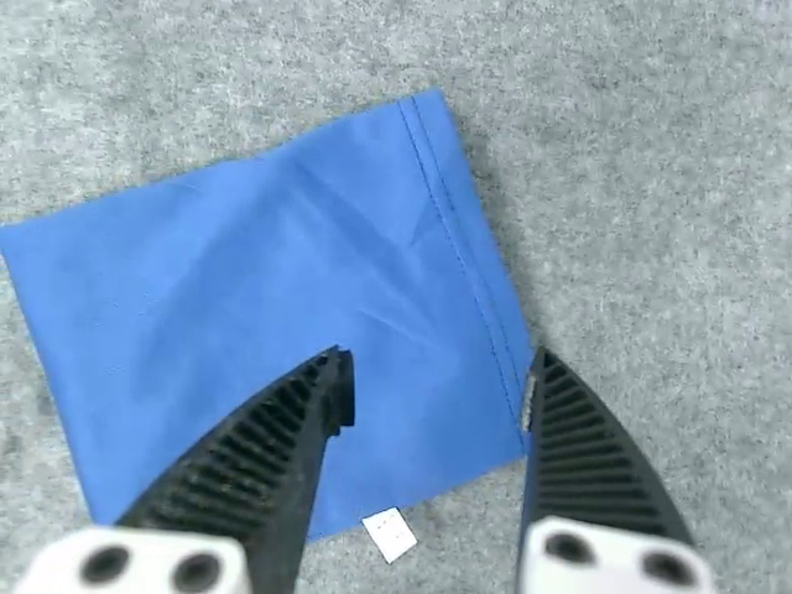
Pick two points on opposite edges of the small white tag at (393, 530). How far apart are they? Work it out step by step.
True size ≈ 1.3 cm
Opposite edges: (375, 542), (405, 523)
Size in pixels = √((405 − 375)² + (542 − 523)²) = 36 px
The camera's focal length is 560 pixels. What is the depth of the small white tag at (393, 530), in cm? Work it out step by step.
Depth = focal length × true size / size in pixels = 560 × 1.3 / 36 = 20.2 cm
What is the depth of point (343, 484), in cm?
21.9
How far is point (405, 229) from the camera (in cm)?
21.6
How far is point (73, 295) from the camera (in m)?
0.214
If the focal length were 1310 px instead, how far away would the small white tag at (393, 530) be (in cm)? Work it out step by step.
Depth = focal length × true size / size in pixels = 1310 × 1.3 / 36 = 47.3 cm
